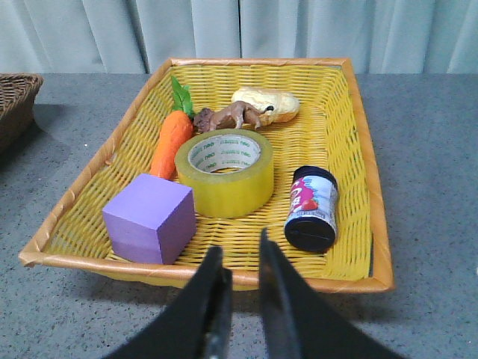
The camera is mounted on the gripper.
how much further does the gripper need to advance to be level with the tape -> roughly 24.6 cm
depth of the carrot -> roughly 48.0 cm
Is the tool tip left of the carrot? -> no
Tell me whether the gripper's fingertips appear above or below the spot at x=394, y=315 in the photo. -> above
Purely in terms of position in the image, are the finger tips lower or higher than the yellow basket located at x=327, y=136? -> lower
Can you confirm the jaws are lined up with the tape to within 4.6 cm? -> no
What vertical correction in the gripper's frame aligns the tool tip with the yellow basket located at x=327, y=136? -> down 6.1 cm
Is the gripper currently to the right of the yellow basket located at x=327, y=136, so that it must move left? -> no
